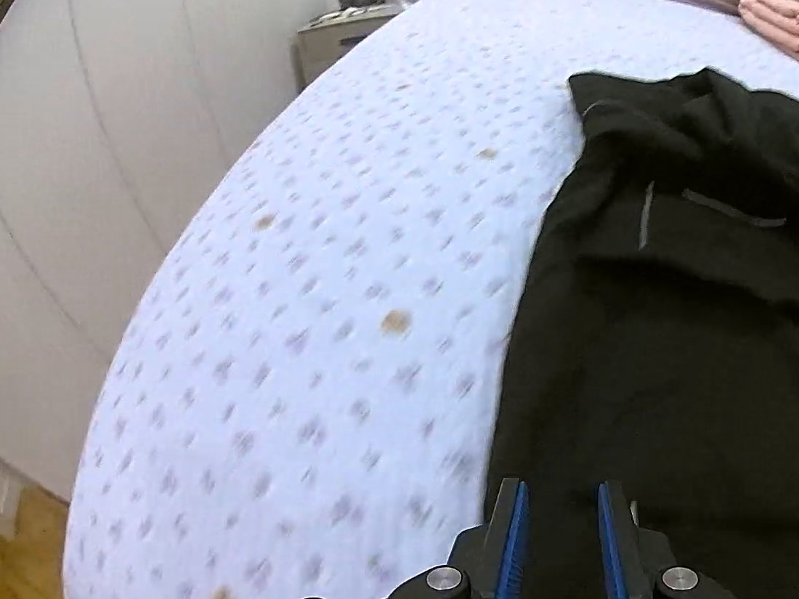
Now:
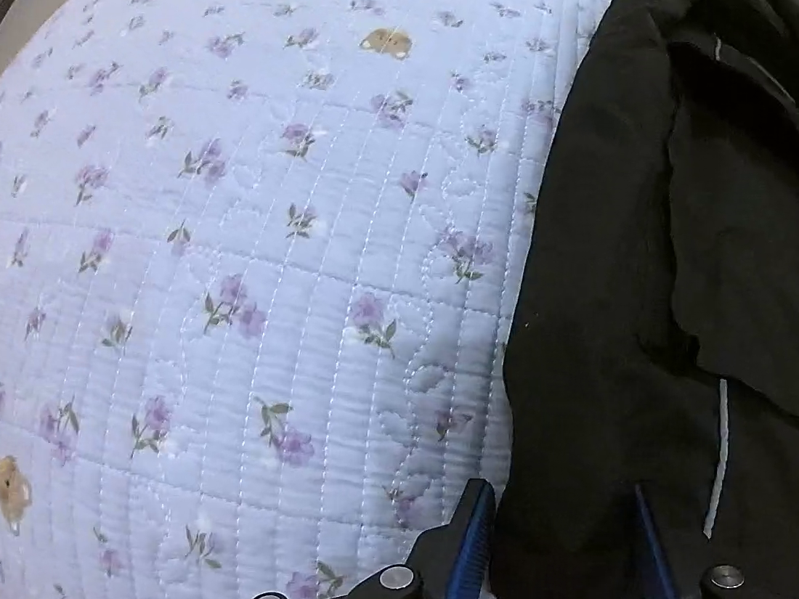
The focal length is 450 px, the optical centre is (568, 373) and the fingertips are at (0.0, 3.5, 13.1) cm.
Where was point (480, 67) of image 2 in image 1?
[457, 325]
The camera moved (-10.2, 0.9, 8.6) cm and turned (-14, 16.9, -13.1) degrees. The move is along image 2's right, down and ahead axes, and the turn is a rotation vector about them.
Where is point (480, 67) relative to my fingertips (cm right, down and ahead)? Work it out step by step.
Match in image 1: (457, 325)
Lens distortion: too large to triangulate
Estimated depth ≈ 16.3 cm
Right of the camera ≈ -3.9 cm
Down from the camera ≈ -13.6 cm
Offset = (right, down, depth) − fingertips = (-3.9, -13.6, 16.3) − (0.0, 3.5, 13.1) = (-3.9, -17.1, 3.2) cm
Would the fingertips close on that exact spot? no
